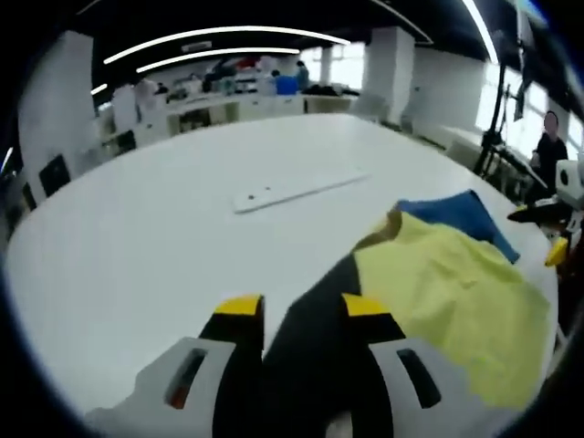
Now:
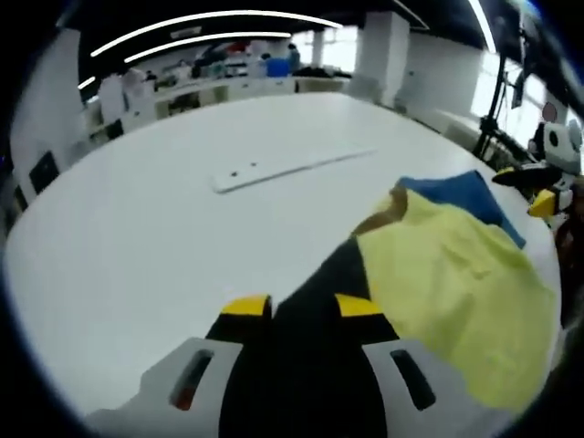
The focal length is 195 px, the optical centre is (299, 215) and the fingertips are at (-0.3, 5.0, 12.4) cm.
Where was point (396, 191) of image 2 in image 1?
[392, 213]
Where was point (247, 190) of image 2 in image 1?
[261, 212]
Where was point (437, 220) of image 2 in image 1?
[429, 238]
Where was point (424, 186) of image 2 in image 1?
[418, 208]
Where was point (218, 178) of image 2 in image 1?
[235, 200]
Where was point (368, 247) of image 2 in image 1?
[363, 262]
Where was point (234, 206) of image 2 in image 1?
[247, 227]
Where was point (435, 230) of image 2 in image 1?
[426, 247]
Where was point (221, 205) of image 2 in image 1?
[234, 225]
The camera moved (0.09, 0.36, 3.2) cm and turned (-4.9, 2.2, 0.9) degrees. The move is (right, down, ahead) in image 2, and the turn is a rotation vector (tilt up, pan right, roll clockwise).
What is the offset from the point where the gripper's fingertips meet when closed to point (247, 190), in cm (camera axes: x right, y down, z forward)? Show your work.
In image 1: (261, 212)
Lens distortion: small
Without the rotation = (261, 212) rotated by (4.9, -2.2, -0.9) degrees = (253, 196)
Shift in x = 253 - 247 = 6 px, too small to triangulate
Estimated depth ~ 22.5 cm
Right of the camera ~ -6.2 cm
Down from the camera ~ -3.0 cm
From the fingertips = (right, down, depth) - fingertips = (-6.2, -3.0, 22.5) - (-0.3, 5.0, 12.4) = (-5.9, -8.0, 10.1) cm
Between the fingers? no
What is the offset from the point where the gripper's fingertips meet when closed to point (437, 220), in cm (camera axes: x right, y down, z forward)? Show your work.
In image 1: (429, 238)
Lens distortion: too large to triangulate
Estimated depth ~ 18.6 cm
Right of the camera ~ 16.2 cm
Down from the camera ~ 0.6 cm
From the fingertips = (right, down, depth) - fingertips = (16.2, 0.6, 18.6) - (-0.3, 5.0, 12.4) = (16.5, -4.4, 6.2) cm
Between the fingers? no
